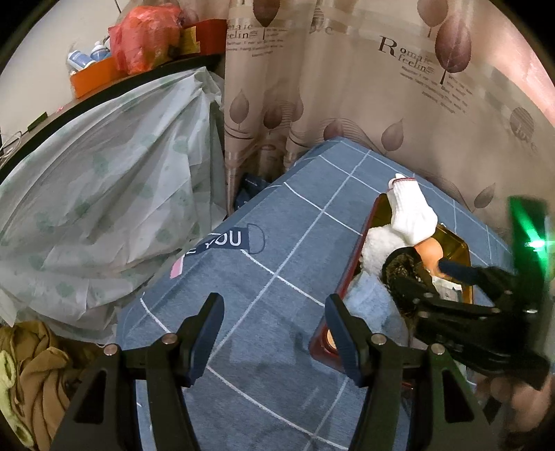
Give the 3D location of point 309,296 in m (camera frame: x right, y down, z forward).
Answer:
(0.040, 0.063, 0.229)

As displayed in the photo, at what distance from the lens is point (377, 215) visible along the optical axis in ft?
0.82

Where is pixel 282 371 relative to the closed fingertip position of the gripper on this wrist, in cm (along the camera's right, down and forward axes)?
(0.8, 9.1, 4.4)

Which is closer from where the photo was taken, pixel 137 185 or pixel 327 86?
pixel 327 86

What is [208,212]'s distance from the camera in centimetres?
76.4

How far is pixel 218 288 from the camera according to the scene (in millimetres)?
220

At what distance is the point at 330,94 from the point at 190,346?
53.9 centimetres

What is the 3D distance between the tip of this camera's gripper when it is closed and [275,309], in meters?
0.09

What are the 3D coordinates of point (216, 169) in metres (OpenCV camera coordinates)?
(-0.197, -0.240, 0.688)

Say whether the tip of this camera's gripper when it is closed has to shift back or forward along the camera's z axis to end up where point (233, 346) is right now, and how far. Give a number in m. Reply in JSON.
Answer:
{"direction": "forward", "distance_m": 0.056}

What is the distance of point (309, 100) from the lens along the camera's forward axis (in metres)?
0.41

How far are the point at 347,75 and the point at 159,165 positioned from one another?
531 millimetres

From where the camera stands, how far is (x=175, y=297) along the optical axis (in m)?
0.20

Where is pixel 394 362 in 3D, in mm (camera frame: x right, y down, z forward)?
(43, 44, 58)

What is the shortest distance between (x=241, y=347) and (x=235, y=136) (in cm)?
50.9

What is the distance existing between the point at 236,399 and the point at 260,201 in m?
0.25

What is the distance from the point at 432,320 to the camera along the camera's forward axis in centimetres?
11.0

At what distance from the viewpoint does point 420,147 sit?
371 mm

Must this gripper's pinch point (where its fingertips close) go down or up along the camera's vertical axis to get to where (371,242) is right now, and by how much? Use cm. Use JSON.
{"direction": "up", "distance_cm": 3.1}

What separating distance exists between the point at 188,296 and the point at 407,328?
0.775 ft

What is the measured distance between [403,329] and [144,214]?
645 millimetres

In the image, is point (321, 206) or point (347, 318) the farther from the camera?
point (321, 206)

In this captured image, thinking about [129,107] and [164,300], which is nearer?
[164,300]

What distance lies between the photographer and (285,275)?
0.792ft

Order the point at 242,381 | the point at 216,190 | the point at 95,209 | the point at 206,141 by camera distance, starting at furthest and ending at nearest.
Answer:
the point at 216,190 → the point at 206,141 → the point at 95,209 → the point at 242,381

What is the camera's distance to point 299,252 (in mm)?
263

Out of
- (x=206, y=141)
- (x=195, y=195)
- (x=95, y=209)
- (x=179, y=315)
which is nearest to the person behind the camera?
(x=179, y=315)
